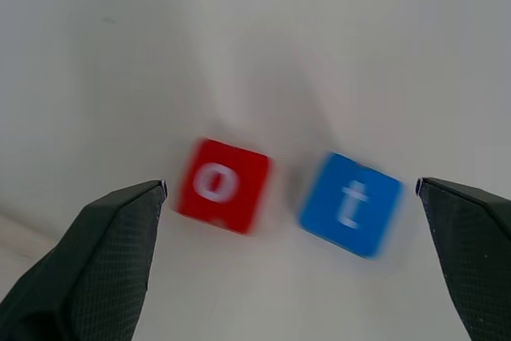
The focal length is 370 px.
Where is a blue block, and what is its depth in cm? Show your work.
Position in the image: (350, 206)
Endpoints: (313, 188), (389, 222)
Size in pixels = √((389 - 313)² + (222 - 188)²) = 83 px
Actual size ≈ 3.0 cm
Depth = focal length × actual size / size in pixels = 370 × 3.0 / 83 = 13.4 cm
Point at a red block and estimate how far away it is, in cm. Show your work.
Position in the image: (225, 179)
Endpoints: (211, 222), (235, 146)
Size in pixels = √((235 - 211)² + (222 - 146)²) = 80 px
Actual size ≈ 3.1 cm
Depth = focal length × actual size / size in pixels = 370 × 3.1 / 80 = 14.3 cm
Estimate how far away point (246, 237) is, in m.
0.149
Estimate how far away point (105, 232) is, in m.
0.068
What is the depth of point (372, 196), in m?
0.138
